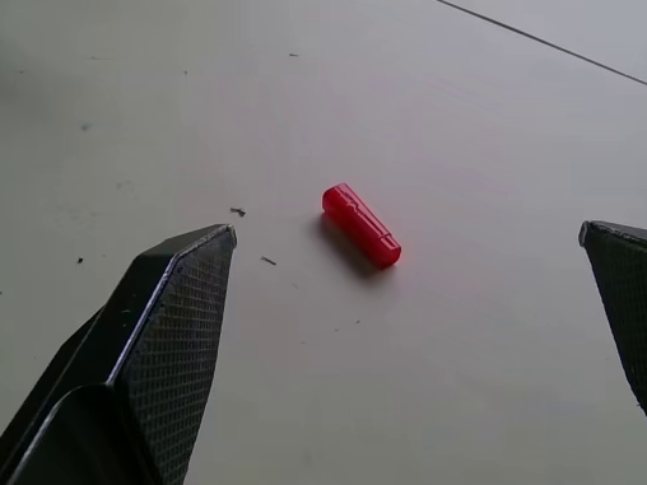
[INFO] the cap distance to camera: 0.168 m
[INFO] the surface at (x=392, y=214) vs the surface at (x=73, y=340) closest: The surface at (x=73, y=340)
